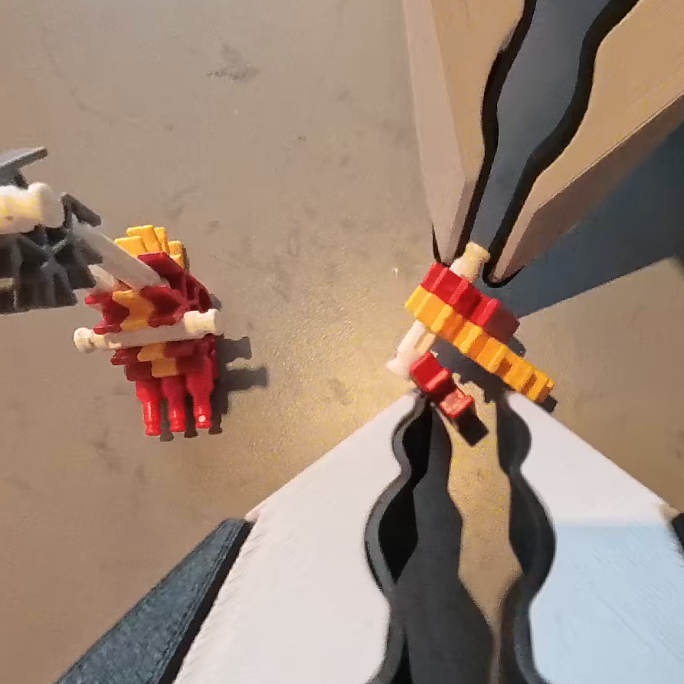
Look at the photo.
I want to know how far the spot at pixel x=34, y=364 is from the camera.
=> 0.183 m
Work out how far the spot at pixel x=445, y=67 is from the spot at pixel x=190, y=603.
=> 0.097 m
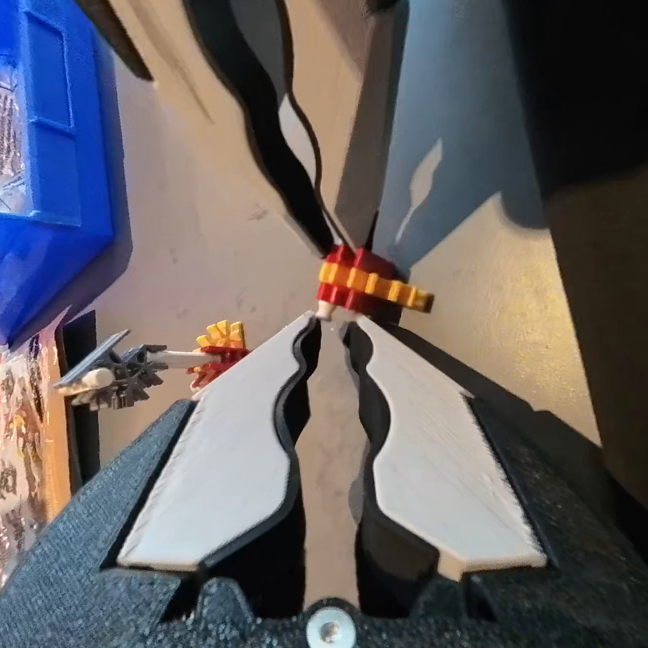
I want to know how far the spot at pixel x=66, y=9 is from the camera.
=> 0.319 m
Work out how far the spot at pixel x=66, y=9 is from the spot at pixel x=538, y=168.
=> 0.355 m
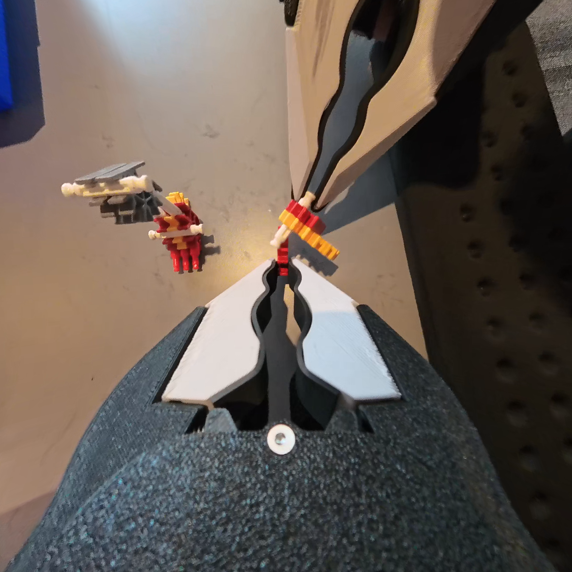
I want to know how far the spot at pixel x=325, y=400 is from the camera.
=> 0.069 m
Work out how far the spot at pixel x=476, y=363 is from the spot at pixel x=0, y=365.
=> 0.294 m
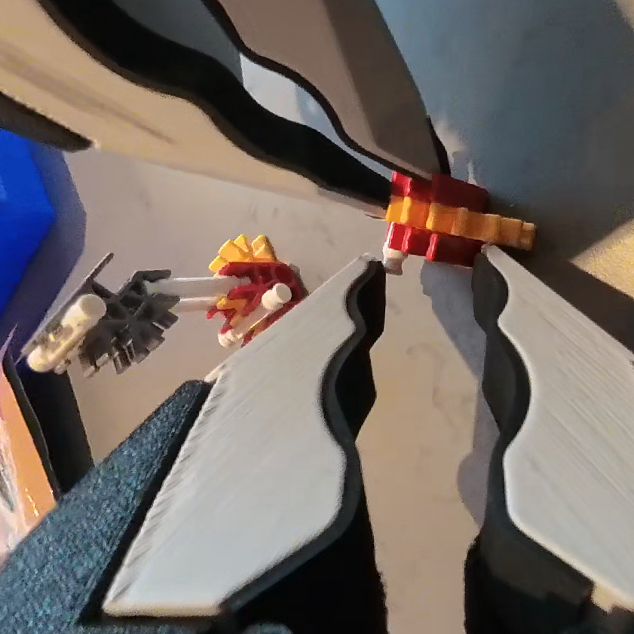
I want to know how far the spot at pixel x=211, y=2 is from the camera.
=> 0.104 m
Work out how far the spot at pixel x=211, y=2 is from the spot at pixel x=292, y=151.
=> 0.033 m
